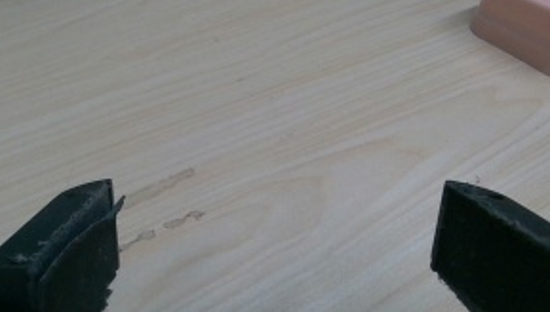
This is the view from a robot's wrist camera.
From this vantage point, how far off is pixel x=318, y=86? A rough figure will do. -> 25 centimetres.
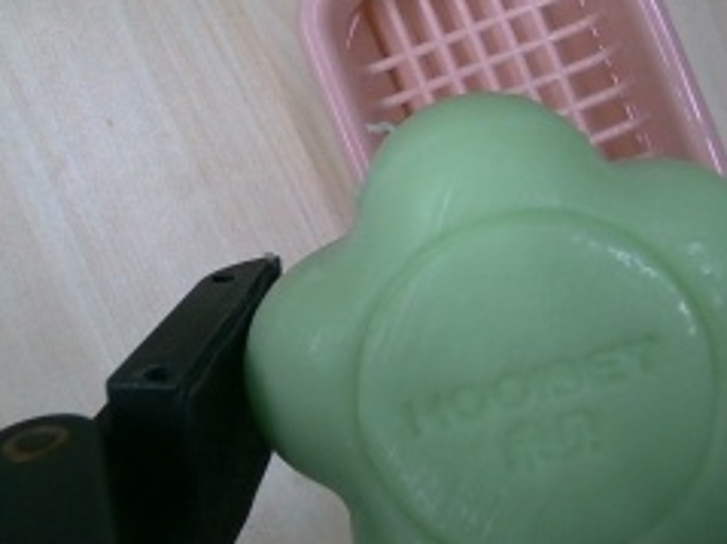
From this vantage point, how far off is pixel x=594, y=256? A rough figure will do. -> 6 centimetres.
